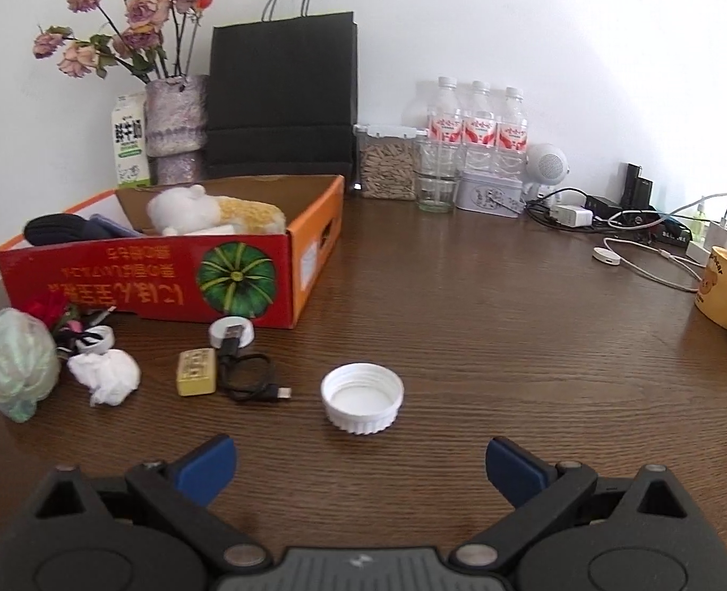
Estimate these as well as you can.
At what distance from the camera does the table located at (493, 335) appear? Tell me briefly. -> 11.1 inches, roughly.
Which of the spot at pixel (417, 163) and the spot at pixel (241, 515) is at the front, depth-wise? Tell me briefly. -> The spot at pixel (241, 515) is closer to the camera.
Which lies at the greater depth: the spot at pixel (498, 187) or the spot at pixel (133, 513)? Tell me briefly. -> The spot at pixel (498, 187) is the farther one.
